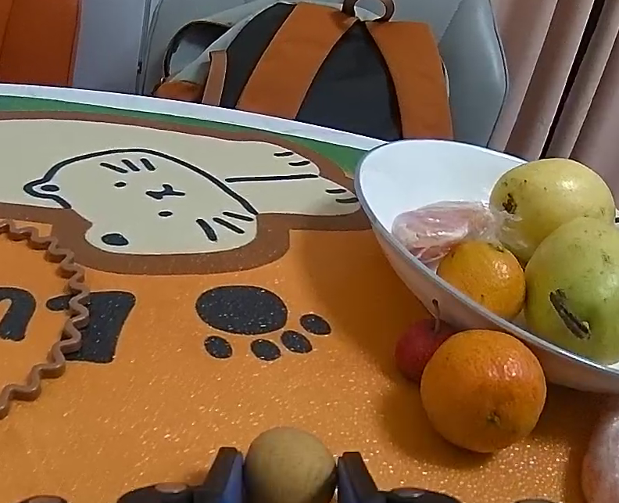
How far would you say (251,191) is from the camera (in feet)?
1.050

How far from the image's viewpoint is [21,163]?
0.297 metres

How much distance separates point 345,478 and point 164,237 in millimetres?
165

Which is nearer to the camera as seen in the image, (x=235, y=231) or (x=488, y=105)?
(x=235, y=231)

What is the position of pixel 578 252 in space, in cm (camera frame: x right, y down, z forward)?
(10.9, -0.2, 21.8)

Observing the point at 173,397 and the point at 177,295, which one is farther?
the point at 177,295

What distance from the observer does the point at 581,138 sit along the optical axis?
59.50 inches

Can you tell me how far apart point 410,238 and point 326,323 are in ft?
0.161

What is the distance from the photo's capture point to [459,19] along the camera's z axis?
723mm

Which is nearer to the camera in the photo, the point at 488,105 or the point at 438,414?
the point at 438,414

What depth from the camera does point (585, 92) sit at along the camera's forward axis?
1.431 m

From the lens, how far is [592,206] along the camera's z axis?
27.8 cm

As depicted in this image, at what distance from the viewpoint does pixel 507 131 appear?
4.943ft

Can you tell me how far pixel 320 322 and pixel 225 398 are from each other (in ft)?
0.197

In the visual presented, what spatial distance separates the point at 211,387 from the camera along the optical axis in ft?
0.630

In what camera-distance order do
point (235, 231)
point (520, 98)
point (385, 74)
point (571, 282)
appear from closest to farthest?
point (571, 282), point (235, 231), point (385, 74), point (520, 98)

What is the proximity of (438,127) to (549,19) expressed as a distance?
3.079ft

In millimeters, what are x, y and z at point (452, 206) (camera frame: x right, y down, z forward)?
(67, -22, 269)

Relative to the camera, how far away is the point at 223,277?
0.248m

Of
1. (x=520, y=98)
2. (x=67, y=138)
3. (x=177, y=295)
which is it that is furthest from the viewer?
(x=520, y=98)

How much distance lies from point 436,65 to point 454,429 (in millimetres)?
574

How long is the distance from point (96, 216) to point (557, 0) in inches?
55.69

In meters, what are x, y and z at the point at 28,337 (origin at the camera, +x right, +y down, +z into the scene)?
(-0.101, 0.029, 0.190)
